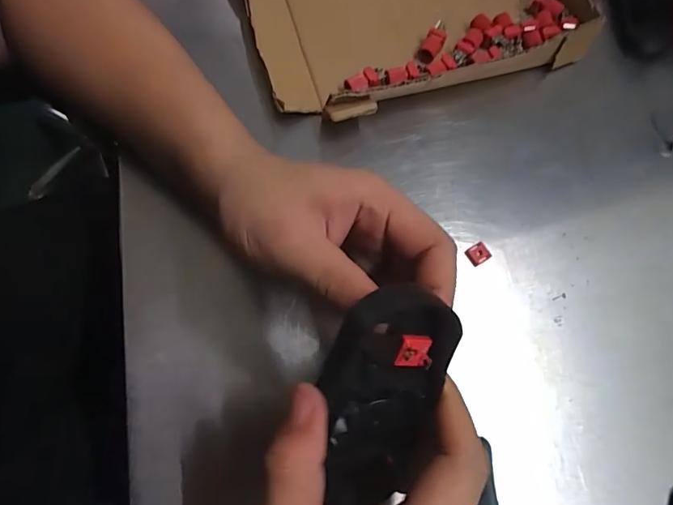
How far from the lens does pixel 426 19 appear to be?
1.265 ft

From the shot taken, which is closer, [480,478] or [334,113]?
[480,478]

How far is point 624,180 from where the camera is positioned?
16.28 inches

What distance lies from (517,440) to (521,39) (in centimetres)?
29.9

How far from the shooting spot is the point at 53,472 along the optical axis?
41.8cm

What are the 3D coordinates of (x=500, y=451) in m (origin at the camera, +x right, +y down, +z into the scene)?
(0.095, 0.115, 0.270)

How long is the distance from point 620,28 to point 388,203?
1.123 ft

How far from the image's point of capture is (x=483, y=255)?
0.314 metres

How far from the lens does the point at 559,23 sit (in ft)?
1.229

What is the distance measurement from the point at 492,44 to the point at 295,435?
331mm

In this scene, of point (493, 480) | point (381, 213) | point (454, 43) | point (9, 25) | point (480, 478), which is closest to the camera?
point (480, 478)

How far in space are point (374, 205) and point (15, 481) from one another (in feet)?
1.392

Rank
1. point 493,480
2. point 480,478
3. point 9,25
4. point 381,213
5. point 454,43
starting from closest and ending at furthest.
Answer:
point 480,478, point 381,213, point 493,480, point 9,25, point 454,43

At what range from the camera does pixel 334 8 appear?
1.260ft

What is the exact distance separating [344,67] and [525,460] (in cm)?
31.6

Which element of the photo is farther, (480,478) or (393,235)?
(393,235)

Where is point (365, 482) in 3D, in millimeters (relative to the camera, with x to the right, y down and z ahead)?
(13, 104, 209)

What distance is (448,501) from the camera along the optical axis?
0.165 metres

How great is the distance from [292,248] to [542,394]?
0.629 ft

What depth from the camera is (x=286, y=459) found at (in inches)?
6.44

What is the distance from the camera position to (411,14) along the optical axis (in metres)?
0.387

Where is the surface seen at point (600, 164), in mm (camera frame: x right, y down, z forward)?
(234, -78, 419)
